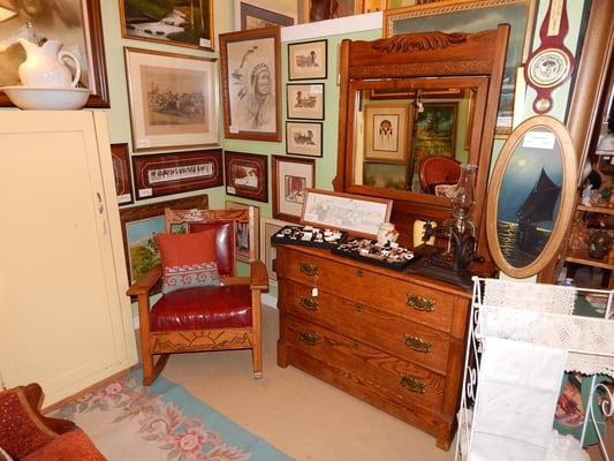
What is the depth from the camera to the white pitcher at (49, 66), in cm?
214.1
